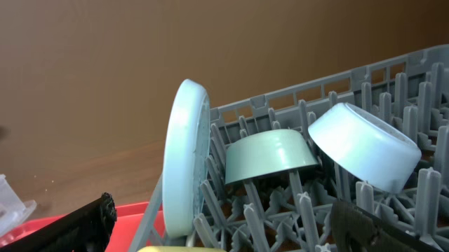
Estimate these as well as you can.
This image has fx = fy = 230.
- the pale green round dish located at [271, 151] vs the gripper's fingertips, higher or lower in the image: higher
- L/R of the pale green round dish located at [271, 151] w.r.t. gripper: right
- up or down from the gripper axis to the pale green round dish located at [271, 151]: down
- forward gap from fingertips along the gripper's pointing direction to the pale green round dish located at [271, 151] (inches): 5.8
